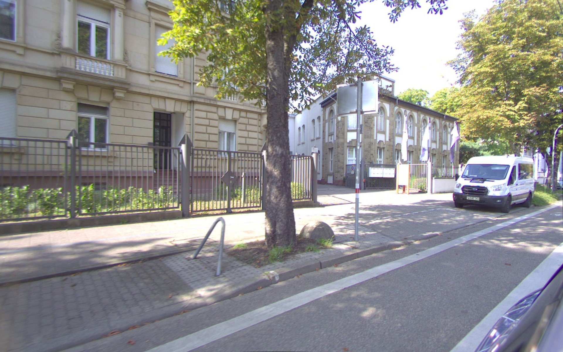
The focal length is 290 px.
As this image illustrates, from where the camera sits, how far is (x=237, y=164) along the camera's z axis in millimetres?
9624

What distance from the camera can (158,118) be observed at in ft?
51.2

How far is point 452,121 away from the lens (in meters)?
35.6

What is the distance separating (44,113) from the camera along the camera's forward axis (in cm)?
1103

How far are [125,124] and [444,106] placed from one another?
46.5m

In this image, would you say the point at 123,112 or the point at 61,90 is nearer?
the point at 61,90

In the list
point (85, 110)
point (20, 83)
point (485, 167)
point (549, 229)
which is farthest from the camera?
point (485, 167)

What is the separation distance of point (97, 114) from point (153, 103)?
2.34m

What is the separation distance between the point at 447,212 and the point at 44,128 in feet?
51.7

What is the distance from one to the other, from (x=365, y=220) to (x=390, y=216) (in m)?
1.43

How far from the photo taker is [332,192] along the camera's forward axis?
56.7 feet

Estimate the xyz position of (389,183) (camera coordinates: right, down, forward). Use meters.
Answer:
(8.24, 0.78, 21.51)

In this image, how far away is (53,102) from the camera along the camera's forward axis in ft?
36.7

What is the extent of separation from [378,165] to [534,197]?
1207cm

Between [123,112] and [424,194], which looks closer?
[123,112]

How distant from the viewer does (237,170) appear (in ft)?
31.8

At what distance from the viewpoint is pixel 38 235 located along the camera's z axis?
19.5 ft

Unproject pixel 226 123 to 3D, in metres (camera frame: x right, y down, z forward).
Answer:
(-2.83, -2.60, 16.04)

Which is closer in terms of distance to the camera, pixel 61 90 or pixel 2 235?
pixel 2 235

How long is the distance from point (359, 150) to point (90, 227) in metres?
22.4

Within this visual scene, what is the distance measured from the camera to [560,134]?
949 inches

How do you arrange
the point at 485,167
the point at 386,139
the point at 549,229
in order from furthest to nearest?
1. the point at 386,139
2. the point at 485,167
3. the point at 549,229

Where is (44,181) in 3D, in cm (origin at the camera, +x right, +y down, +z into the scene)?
(-882, 31, 1099)
